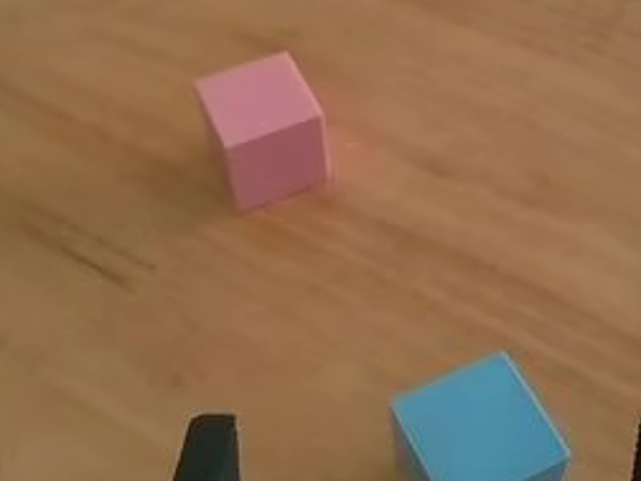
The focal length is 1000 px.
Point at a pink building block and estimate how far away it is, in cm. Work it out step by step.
Pixel: (265, 118)
Edge pixels: (246, 65), (291, 192)
Apparent size = √((291 − 246)² + (192 − 65)²) = 135 px
Physical size ≈ 4.0 cm
Depth = focal length × physical size / apparent size = 1000 × 4.0 / 135 = 29.6 cm
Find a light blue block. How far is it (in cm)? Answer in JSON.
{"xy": [479, 449], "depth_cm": 21.9}
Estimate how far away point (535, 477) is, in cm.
21.7
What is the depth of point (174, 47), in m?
0.35
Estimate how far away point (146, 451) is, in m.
0.26
